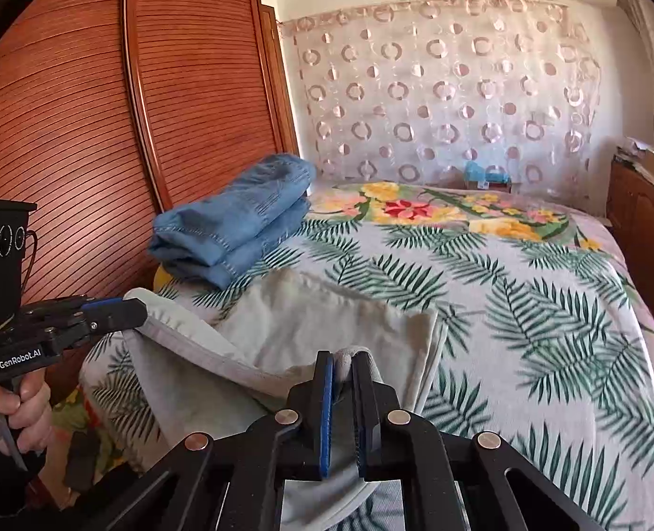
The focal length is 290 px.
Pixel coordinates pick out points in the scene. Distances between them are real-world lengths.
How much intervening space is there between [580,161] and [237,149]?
6.726 feet

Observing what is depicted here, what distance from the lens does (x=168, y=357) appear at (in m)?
0.162

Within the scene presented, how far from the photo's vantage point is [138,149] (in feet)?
2.412

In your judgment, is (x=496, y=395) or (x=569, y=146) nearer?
(x=496, y=395)

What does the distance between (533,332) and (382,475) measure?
0.266m

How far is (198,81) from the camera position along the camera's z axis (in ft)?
2.814

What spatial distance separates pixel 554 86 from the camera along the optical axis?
1.182 metres

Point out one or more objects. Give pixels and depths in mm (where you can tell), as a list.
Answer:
- slatted wardrobe [107, 130]
- pants [324, 324]: 256 mm

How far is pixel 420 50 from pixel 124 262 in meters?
2.021

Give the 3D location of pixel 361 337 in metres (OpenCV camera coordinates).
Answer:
(0.028, 0.058, 0.234)

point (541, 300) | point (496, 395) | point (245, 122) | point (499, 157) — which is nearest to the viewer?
point (496, 395)

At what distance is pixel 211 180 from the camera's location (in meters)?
1.013

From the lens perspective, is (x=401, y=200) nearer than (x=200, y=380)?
No

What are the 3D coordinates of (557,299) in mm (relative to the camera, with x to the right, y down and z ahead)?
(273, 34, 270)

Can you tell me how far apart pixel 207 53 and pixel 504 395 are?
50.64 inches

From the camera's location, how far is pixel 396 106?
71.25 inches

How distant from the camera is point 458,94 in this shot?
157.7 centimetres

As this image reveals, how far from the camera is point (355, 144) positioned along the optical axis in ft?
6.898
